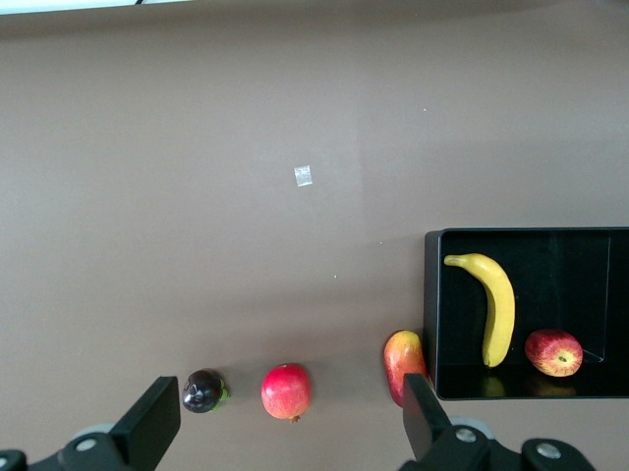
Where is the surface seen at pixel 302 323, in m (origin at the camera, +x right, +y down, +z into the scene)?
(-0.025, 0.135, 0.617)

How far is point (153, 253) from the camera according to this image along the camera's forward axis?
1.992 ft

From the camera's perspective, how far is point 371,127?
59.3 cm

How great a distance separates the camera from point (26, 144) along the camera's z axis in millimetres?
594

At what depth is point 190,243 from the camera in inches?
23.85

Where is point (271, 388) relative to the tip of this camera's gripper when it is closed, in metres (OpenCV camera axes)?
(-0.057, 0.156, 0.394)

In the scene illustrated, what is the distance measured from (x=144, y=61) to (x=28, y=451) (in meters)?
0.669

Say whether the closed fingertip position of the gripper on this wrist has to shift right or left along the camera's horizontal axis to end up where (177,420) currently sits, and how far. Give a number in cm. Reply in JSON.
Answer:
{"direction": "left", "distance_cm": 4.6}

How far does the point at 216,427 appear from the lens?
63.1 cm

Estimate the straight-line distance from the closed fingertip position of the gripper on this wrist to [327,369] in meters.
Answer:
0.483

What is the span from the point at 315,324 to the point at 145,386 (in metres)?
0.300

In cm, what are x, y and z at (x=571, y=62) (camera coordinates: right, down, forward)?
(39.4, -27.6, 58.5)

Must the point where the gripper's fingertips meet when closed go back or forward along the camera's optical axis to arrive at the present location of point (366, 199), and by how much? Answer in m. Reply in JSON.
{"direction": "forward", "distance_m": 0.437}

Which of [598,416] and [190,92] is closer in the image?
[190,92]

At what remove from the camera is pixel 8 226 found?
23.78 inches

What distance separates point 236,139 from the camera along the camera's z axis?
59.3 cm

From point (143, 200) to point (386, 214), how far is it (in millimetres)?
385

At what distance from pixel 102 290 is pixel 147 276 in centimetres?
7.9

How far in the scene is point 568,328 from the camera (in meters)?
0.620

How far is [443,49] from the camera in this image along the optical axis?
0.583 meters

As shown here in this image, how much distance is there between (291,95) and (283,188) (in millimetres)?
144

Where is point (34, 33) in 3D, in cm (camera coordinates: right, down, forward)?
(-43.3, -31.6, 58.1)

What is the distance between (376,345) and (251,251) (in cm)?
25.5
